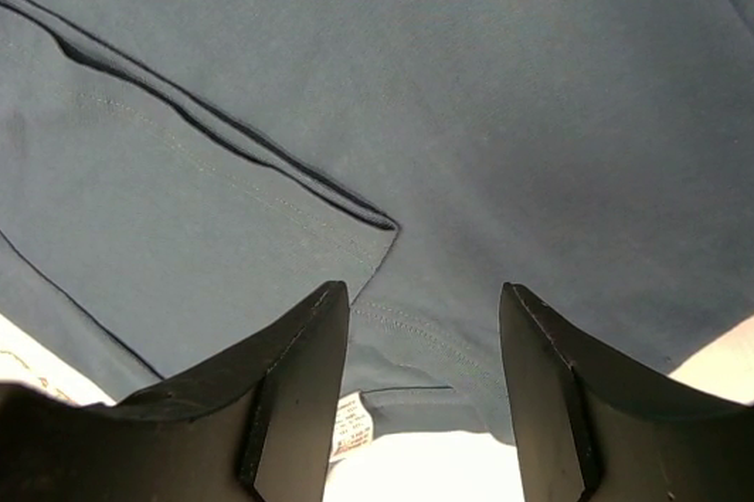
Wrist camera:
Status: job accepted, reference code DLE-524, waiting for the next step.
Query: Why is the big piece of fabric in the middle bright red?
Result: It isn't red; the fabric is a dark bluish grey.
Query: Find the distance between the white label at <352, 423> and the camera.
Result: about 10.9 inches
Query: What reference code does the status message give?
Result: The reference code is DLE-524.
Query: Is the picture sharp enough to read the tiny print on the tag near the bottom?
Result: No, the image is too soft and grainy to make out the words on the tag.
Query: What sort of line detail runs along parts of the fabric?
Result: Rows of fine stitching run along parts of the fabric.
